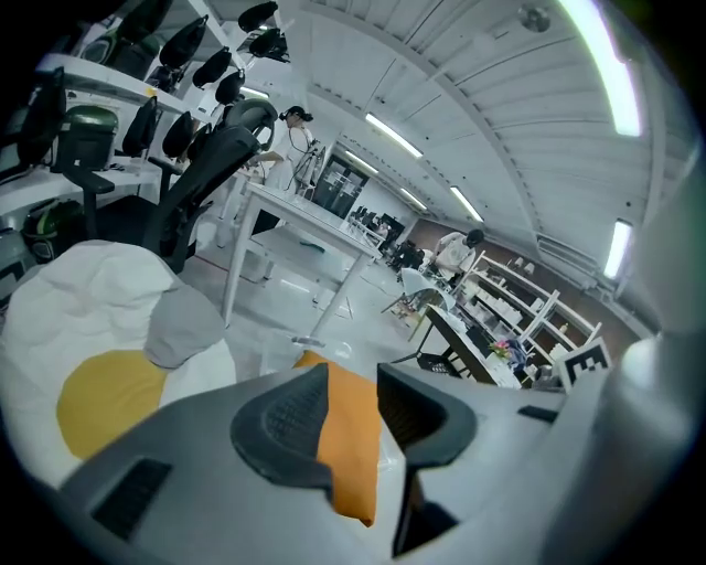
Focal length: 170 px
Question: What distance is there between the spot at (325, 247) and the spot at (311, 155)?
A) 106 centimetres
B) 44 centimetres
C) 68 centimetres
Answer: A) 106 centimetres

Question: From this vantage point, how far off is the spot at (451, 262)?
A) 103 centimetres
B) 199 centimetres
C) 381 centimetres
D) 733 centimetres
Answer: B) 199 centimetres

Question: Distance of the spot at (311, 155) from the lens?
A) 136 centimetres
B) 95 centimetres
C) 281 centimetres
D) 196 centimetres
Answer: A) 136 centimetres

